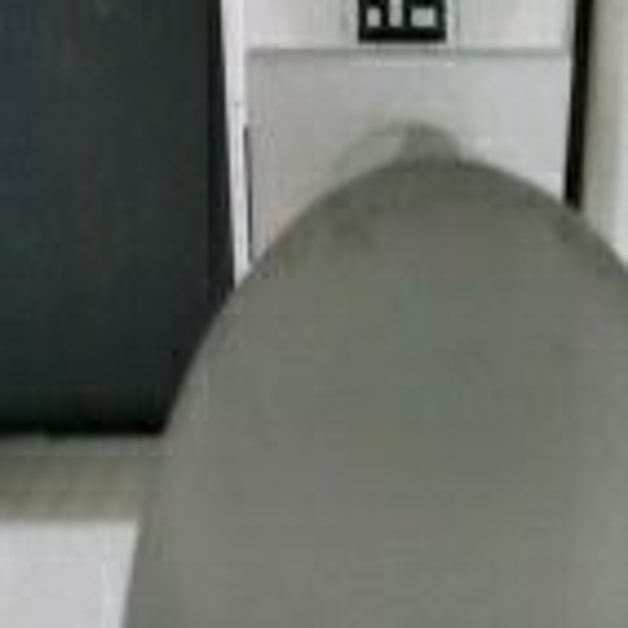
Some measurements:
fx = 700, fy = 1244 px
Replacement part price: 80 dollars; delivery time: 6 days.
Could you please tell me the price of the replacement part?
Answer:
The replacement part costs 80 dollars.
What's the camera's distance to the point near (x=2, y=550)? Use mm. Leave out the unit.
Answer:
187
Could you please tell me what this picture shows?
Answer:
It is a blurry close-up of a large, smooth grey rounded shape in front of pale surfaces and a dark panel.
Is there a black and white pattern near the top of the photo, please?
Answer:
Yes, there is a black and white pattern near the top.
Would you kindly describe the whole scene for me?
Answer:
A smooth grey shape with a rounded top fills much of the lower and right part of the view. Behind it are pale surfaces with a small black and white pattern at the top, and a large dark area is on the left. The image is quite blurry.
